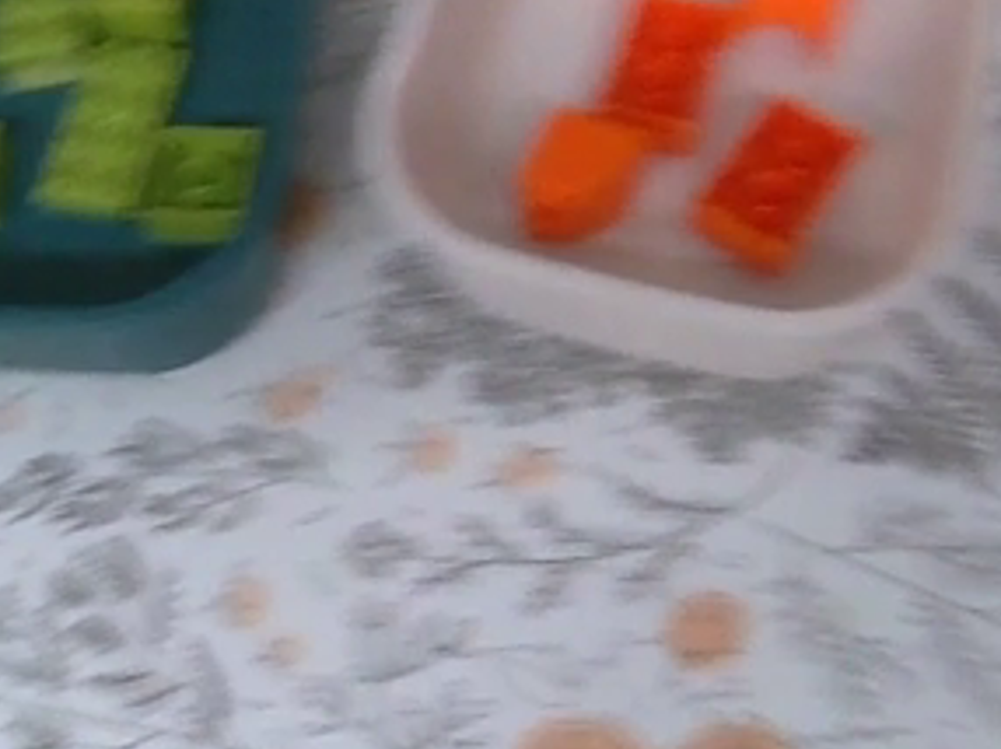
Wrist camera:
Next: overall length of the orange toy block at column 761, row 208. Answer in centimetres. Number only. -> 5.1
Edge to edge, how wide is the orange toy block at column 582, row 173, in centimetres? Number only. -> 3.5
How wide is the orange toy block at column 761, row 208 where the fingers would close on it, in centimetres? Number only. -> 3.0
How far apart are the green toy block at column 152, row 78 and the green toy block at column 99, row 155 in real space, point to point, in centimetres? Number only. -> 3.4
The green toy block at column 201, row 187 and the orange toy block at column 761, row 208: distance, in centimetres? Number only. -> 17.4
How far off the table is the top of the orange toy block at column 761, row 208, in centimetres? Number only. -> 2.7
